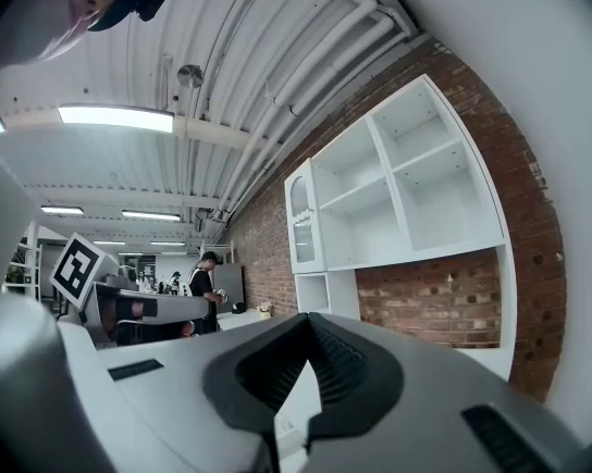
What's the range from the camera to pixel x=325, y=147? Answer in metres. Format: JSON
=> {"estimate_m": 0.81}
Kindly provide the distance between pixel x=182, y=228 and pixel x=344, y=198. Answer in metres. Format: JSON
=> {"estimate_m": 4.66}
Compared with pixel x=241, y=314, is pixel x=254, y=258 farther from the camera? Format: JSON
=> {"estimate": true}
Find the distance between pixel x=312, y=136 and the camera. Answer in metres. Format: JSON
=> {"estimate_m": 1.42}
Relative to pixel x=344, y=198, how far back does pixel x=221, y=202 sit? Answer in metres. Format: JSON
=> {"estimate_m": 1.98}
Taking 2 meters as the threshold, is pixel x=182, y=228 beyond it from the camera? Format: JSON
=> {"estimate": true}
